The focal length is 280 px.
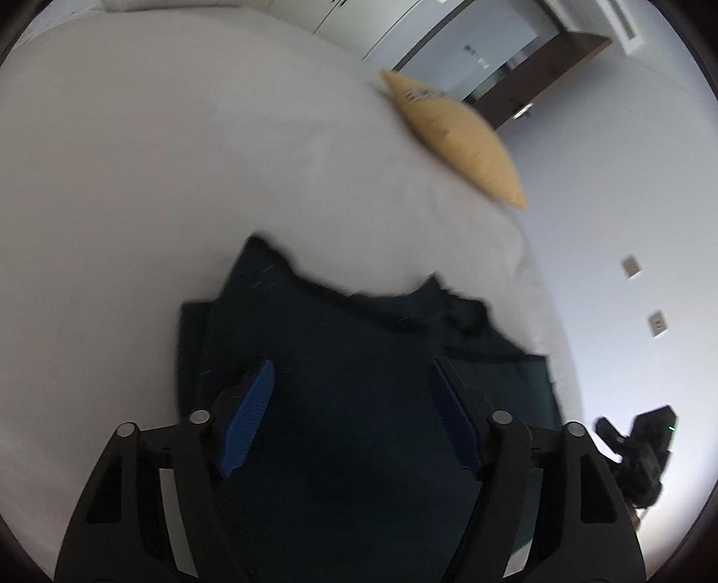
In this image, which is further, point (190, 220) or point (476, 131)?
point (476, 131)

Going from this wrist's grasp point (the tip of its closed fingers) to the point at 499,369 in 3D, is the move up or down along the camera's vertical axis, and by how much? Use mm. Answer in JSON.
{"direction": "down", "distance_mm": 65}

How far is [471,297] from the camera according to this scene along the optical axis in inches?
13.18

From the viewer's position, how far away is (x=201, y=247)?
15.7 centimetres

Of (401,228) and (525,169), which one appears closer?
(401,228)

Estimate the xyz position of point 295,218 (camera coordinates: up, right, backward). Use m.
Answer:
(0.058, -0.048, -0.219)

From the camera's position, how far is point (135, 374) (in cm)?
10.1

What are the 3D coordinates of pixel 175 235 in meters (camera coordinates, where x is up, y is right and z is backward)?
(0.035, -0.115, -0.149)

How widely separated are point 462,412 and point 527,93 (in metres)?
2.465

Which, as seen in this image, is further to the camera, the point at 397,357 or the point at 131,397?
the point at 397,357

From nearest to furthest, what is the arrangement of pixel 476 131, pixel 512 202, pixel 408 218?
1. pixel 408 218
2. pixel 476 131
3. pixel 512 202

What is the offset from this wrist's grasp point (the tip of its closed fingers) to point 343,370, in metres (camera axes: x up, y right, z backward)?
(-0.017, -0.006, -0.042)

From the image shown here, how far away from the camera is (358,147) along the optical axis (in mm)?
362

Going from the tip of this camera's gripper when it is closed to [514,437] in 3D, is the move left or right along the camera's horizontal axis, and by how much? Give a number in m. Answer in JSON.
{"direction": "right", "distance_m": 0.047}

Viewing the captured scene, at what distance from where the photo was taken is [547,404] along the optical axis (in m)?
0.336

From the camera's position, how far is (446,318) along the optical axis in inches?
10.82

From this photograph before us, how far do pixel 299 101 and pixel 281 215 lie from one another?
0.852 feet

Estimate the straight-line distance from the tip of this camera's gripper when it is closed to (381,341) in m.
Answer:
0.078

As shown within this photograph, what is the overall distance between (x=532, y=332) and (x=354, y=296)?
40.5 centimetres

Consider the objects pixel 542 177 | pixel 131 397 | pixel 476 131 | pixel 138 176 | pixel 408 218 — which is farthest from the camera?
pixel 542 177

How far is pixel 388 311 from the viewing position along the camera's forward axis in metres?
0.227

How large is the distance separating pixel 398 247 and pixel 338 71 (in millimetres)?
622

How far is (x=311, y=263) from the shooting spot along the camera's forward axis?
20.7cm

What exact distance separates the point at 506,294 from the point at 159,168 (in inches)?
19.93

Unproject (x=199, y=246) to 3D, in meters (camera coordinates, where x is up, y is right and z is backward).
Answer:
(0.028, -0.099, -0.157)

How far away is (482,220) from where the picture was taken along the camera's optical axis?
21.10 inches

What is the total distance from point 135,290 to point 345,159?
28.1 centimetres
